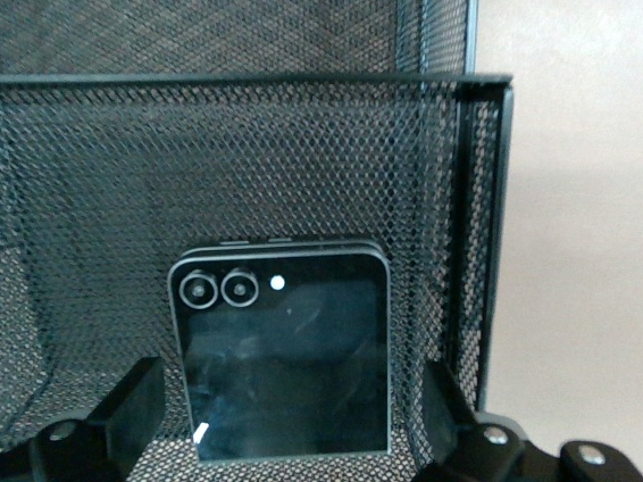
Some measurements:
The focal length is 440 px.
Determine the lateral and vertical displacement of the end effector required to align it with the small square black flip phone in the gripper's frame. left: 0.5 centimetres, then up: 1.3 centimetres
